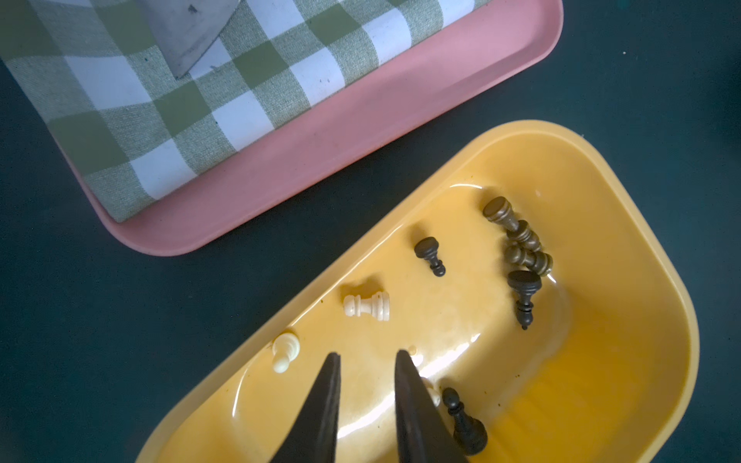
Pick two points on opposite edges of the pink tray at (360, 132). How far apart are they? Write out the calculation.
Physical size ≈ 28.5 cm
Edge pixels: (101, 220), (558, 40)
Apparent size = sqrt((558 - 101)^2 + (220 - 40)^2) = 491 px
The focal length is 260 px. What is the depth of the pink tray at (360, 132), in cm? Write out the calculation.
Distance = focal length * physical size / apparent size = 260 * 28.5 / 491 = 15.1 cm
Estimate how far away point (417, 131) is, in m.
0.170
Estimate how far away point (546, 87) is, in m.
0.185
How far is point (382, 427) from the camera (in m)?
0.165
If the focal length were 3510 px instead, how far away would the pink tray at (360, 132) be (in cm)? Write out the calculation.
Distance = focal length * physical size / apparent size = 3510 * 28.5 / 491 = 203.7 cm
